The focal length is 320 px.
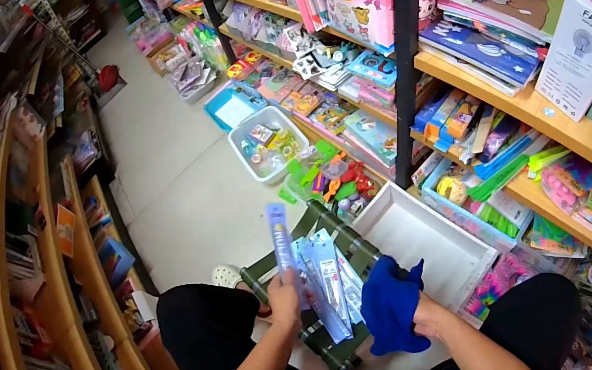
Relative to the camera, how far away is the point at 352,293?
608 mm

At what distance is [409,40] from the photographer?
0.474 metres

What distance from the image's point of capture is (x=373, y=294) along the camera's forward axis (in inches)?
18.12

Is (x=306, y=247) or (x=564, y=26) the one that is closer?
(x=564, y=26)

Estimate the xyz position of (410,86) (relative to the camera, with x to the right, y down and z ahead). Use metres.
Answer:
(0.219, -0.190, 0.570)

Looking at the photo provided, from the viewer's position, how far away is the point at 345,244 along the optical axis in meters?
0.656

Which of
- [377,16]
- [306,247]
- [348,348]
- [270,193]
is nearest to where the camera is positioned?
[377,16]

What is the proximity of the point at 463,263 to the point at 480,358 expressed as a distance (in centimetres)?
58.0

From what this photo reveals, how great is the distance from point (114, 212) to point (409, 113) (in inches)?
50.21

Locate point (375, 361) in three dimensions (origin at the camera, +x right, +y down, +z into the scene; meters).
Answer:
(0.197, 0.497, 0.778)

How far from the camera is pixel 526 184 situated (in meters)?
0.534

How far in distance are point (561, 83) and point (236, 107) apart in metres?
1.290

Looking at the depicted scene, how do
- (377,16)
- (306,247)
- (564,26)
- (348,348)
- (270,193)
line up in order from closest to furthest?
(564,26) → (377,16) → (348,348) → (306,247) → (270,193)

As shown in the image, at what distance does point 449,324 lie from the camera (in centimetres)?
38.5

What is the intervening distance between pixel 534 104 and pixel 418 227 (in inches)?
23.95

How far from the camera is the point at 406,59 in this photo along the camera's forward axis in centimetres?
51.2

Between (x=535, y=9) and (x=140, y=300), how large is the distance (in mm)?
1258

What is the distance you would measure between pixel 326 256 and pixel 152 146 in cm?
117.2

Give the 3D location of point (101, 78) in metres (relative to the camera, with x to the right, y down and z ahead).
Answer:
(-1.496, -0.729, 1.985)

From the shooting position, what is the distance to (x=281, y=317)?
477 millimetres

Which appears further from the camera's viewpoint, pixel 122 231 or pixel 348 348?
pixel 122 231

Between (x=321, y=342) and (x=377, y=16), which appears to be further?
(x=321, y=342)

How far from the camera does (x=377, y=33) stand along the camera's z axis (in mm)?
496
